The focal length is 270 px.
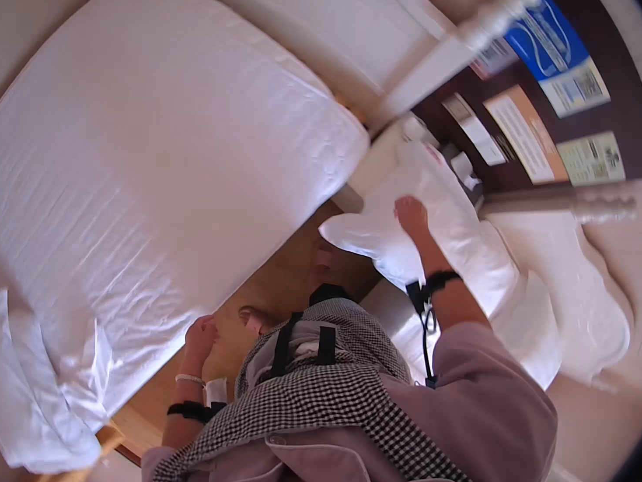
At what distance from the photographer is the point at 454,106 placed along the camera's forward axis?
664mm

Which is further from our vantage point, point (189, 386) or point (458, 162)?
point (458, 162)

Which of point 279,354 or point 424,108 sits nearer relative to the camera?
point 279,354

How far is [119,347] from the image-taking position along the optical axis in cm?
61.7

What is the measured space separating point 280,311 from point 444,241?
33.16 inches

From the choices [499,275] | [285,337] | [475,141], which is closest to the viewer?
[285,337]

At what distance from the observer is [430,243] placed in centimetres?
50.9

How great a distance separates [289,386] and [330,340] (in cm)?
23.6

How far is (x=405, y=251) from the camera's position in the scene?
74.2cm

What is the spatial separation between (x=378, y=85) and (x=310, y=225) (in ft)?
2.394

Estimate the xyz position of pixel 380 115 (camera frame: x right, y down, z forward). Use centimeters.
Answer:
(23.1, -45.8, 90.1)

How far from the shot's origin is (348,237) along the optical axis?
2.710 ft

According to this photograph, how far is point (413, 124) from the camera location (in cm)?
84.2

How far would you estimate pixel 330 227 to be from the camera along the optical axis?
33.72 inches

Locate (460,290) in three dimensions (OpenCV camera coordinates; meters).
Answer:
(0.245, 0.088, 0.416)

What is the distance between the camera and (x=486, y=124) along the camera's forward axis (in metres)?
0.635

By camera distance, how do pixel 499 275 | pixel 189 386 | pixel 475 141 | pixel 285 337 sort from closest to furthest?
pixel 189 386 → pixel 285 337 → pixel 475 141 → pixel 499 275

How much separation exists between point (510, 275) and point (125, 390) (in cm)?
144.0

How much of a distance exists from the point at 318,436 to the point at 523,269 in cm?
115.0

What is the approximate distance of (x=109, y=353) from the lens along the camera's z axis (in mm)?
601

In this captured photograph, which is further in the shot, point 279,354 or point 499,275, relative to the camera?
point 499,275

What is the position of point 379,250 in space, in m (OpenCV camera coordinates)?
(0.173, 0.029, 0.787)

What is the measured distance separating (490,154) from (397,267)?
19.10 inches
